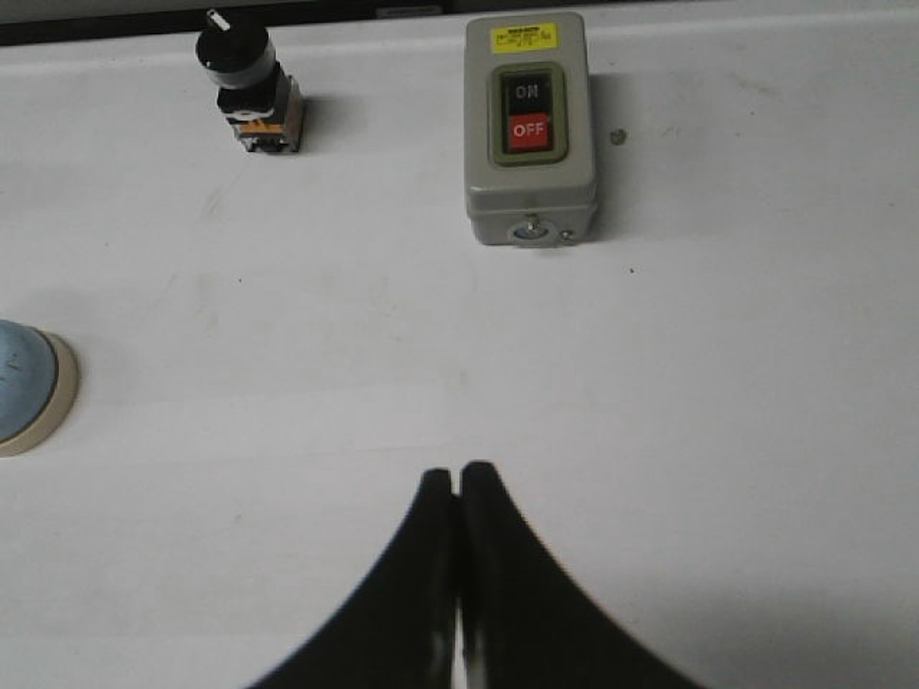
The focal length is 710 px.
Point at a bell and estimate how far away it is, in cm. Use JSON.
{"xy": [33, 388], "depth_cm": 32.0}
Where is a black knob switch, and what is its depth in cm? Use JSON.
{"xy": [252, 85], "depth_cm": 33.7}
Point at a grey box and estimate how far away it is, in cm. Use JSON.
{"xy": [527, 128], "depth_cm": 31.1}
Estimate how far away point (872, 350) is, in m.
0.31
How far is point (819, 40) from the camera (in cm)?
37.9
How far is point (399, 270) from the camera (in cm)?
35.1
